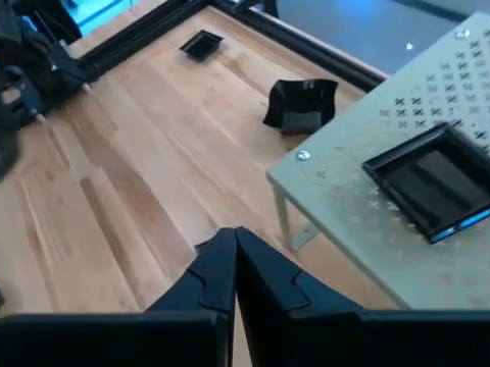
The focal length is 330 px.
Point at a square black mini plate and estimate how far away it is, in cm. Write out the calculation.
Location: (446, 184)
Opposite edges: (422, 133), (469, 225)
Size in the image = √((469 − 422)² + (225 − 133)²) = 103 px
True size ≈ 6.4 cm
Depth = focal length × true size ÷ size in the image = 330 × 6.4 ÷ 103 = 20.5 cm
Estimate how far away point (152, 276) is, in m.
0.402
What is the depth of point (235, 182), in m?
0.441
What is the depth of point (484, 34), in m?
0.263
